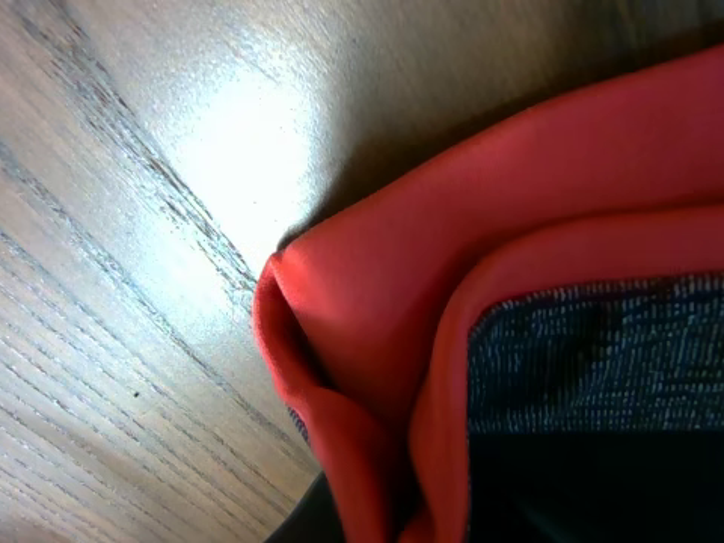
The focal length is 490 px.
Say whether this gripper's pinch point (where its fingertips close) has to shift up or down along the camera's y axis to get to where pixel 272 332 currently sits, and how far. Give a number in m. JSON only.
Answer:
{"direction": "up", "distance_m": 0.024}

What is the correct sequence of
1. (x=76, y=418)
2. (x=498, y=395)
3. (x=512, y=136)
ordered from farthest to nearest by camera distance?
(x=76, y=418)
(x=498, y=395)
(x=512, y=136)

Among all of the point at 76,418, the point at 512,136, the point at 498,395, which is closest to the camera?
the point at 512,136

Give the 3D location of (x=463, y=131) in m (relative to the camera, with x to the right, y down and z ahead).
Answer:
(0.014, -0.019, 0.066)

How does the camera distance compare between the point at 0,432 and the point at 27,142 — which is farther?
the point at 0,432

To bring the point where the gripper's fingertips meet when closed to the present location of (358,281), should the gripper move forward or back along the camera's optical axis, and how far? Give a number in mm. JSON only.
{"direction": "back", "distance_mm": 21}

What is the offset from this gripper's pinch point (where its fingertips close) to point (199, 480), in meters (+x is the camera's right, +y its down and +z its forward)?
(-0.045, 0.014, 0.020)

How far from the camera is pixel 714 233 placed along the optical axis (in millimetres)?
64

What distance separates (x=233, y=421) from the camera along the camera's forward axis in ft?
0.34

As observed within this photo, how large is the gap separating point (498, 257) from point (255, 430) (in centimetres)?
6.4

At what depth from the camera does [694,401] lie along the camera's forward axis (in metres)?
0.08

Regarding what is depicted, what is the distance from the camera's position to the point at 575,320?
2.93 inches

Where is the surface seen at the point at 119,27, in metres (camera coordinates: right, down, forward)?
(-0.031, -0.031, 0.065)

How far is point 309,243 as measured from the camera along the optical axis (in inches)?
2.94

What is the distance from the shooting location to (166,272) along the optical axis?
8.5 centimetres

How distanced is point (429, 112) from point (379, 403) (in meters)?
0.05

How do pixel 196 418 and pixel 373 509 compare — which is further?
pixel 196 418

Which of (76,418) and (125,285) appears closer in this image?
(125,285)

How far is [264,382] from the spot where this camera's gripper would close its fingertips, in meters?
0.03

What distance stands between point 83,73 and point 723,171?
0.09 metres

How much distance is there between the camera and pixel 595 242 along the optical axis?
0.218ft

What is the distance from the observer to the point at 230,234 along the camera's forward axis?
7.9cm

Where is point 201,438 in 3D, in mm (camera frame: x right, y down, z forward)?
(-34, 35, 107)

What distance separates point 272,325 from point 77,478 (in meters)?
0.07

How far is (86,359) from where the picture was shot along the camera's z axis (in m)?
0.10

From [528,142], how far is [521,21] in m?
0.01

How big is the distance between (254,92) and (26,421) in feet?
0.30
